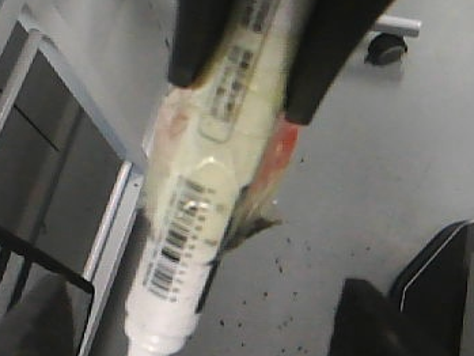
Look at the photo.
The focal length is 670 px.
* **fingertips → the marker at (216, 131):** 3.4 cm
